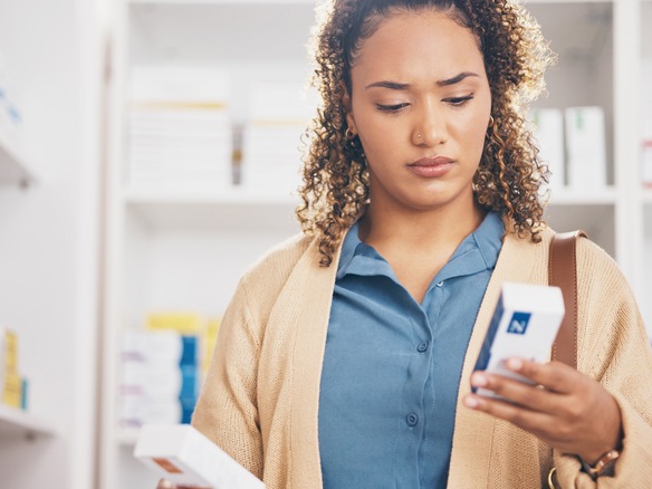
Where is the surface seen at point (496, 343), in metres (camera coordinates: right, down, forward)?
(0.16, 0.09, 1.16)

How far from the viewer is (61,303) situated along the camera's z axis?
2637 mm

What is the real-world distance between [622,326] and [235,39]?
196cm

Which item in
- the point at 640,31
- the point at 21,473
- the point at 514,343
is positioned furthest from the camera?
the point at 640,31

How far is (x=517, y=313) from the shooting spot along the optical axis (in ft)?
3.70

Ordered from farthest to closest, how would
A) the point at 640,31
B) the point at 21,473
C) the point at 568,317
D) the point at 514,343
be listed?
1. the point at 640,31
2. the point at 21,473
3. the point at 568,317
4. the point at 514,343

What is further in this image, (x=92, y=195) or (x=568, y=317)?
(x=92, y=195)

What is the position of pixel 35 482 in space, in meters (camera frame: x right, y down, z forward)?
(-0.61, 0.50, 2.61)

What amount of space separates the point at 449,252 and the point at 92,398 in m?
1.45

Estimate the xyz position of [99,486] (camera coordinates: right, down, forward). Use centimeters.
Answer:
(-51, 54, 282)

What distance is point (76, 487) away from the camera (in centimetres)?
266

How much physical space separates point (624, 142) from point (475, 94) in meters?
1.42

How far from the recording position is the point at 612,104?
2921 millimetres

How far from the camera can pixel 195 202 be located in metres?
2.92

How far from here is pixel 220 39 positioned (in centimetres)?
322

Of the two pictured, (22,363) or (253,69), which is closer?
(22,363)

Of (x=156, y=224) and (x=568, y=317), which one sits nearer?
(x=568, y=317)

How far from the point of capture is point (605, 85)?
118 inches

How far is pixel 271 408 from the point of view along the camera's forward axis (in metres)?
1.55

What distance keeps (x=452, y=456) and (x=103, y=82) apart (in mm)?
1811

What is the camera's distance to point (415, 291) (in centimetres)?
155

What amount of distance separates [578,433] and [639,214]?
1641 mm

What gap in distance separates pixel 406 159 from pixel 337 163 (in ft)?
0.65
